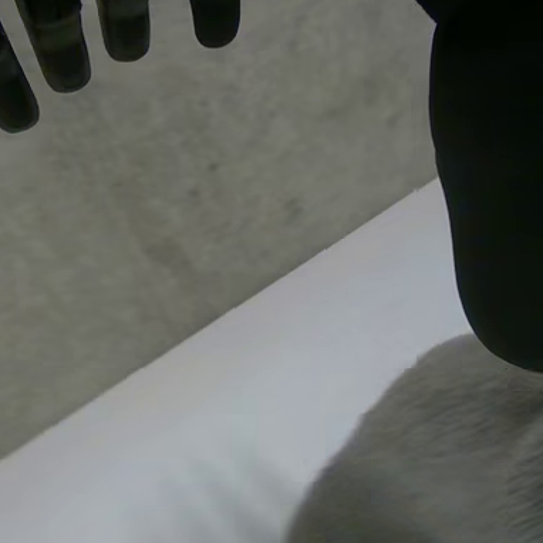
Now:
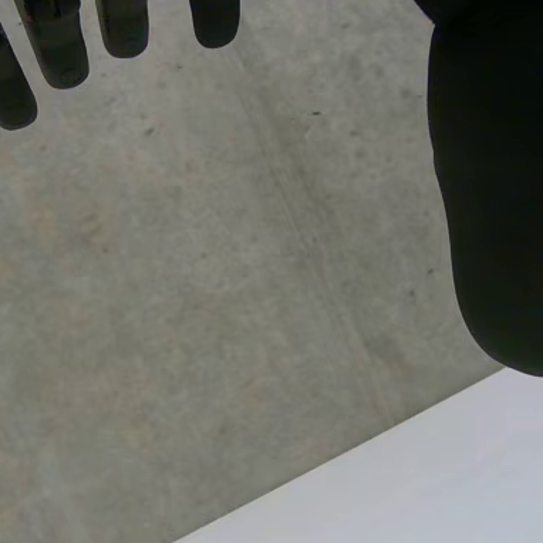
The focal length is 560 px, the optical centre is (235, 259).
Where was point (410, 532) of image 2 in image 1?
[178, 436]
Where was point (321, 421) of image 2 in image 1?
[103, 342]
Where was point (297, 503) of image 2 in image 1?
[73, 434]
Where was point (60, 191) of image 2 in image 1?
out of view
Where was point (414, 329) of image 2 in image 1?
[200, 231]
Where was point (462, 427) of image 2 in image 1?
[249, 325]
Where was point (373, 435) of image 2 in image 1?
[163, 351]
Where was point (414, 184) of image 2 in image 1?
[188, 70]
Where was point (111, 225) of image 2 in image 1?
out of view
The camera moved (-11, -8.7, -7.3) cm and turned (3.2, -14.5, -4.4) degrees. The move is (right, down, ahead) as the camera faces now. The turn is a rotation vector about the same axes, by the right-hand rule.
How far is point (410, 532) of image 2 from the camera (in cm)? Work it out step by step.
In image 1: (178, 436)
Lens distortion: small
Corrected for the turn = (178, 436) rotated by (-3.2, 14.5, 4.4) degrees = (306, 472)
Parallax in x = 306 − 410 = -104 px
Pixels from centre = 306 − 235 = 71 px
Depth = (focal length × move right − pixels from centre × move ahead) / parallax = (560 × (-11) − 71 × (-7.3)) / (-104) = (-6160 − (-518.3)) / (-104) = -5641.7 / (-104) = 54.2 cm
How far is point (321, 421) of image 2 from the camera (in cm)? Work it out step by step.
In image 1: (103, 342)
Lens distortion: small
Corrected for the turn = (103, 342) rotated by (-3.2, 14.5, 4.4) degrees = (239, 367)
Parallax in x = 239 − 321 = -82 px
Pixels from centre = 239 − 235 = 4 px
Depth = (focal length × move right − pixels from centre × move ahead) / parallax = (560 × (-11) − 4 × (-7.3)) / (-82) = (-6160 − (-29.2)) / (-82) = -6130.8 / (-82) = 74.8 cm
